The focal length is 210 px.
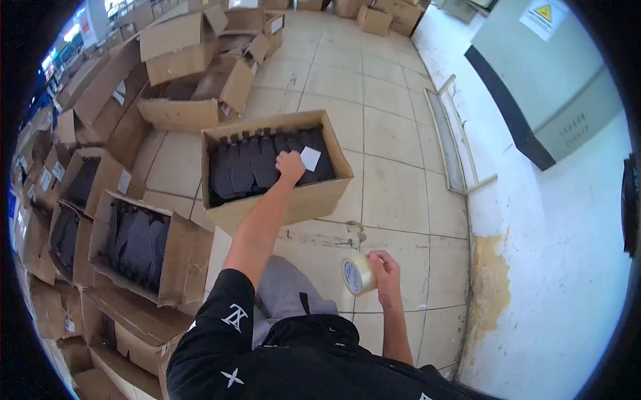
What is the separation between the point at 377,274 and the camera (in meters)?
0.423

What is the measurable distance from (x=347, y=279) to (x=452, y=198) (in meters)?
0.976

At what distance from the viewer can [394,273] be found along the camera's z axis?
0.418 meters

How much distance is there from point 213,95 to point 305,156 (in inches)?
22.52

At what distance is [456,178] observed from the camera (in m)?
1.110

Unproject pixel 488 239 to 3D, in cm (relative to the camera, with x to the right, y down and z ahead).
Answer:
(92.1, 18.7, 87.5)

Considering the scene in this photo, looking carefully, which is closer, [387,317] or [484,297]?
[387,317]

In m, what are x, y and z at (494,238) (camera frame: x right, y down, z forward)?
(0.925, 0.176, 0.824)

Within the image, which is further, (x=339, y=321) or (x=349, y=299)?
(x=349, y=299)

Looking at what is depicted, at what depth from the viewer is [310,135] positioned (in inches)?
28.29

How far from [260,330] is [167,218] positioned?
1.362 feet

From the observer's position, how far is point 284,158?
0.605 meters

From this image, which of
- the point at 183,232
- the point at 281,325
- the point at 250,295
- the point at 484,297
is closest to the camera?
the point at 250,295

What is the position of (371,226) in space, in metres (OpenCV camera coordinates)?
(0.220, 0.095, 0.938)

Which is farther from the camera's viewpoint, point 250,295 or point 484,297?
point 484,297

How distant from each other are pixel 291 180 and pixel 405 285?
2.444 ft

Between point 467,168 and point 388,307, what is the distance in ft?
3.870

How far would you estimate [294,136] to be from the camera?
27.41 inches

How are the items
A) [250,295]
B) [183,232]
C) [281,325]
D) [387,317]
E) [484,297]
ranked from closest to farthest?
[250,295] < [387,317] < [281,325] < [183,232] < [484,297]

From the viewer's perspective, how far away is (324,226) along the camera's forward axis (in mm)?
908

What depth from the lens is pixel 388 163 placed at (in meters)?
1.090

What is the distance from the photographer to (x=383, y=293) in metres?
0.411

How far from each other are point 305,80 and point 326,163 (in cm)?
87.1
